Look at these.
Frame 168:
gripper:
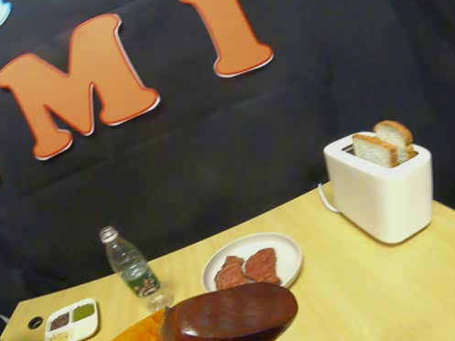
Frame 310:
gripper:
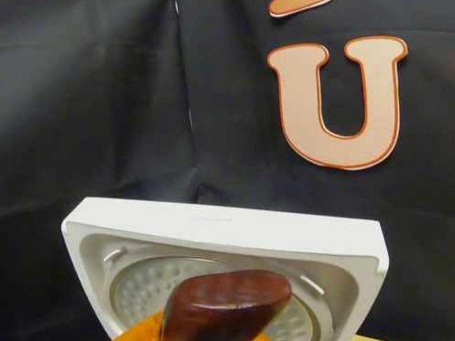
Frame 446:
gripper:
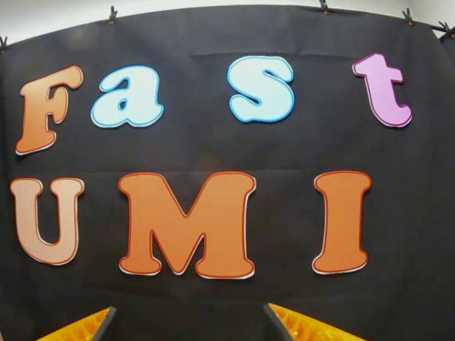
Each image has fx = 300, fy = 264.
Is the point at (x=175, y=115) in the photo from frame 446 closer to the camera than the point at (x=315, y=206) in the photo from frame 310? no
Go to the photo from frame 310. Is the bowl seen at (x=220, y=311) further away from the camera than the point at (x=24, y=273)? no
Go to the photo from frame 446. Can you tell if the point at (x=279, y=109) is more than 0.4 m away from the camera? yes
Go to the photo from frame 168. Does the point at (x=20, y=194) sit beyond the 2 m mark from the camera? no
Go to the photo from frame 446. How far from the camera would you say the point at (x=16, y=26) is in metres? 1.014 m
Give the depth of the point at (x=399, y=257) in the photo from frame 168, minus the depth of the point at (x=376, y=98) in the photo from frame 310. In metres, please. -0.094 m
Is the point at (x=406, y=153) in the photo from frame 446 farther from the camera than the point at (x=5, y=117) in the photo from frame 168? yes
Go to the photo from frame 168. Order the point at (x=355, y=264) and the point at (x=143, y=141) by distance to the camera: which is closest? the point at (x=355, y=264)
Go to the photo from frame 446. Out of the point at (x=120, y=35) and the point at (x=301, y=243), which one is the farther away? the point at (x=120, y=35)
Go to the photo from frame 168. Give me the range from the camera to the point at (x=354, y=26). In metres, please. 0.714 m
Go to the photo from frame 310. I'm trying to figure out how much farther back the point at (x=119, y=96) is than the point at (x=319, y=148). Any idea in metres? 0.132 m
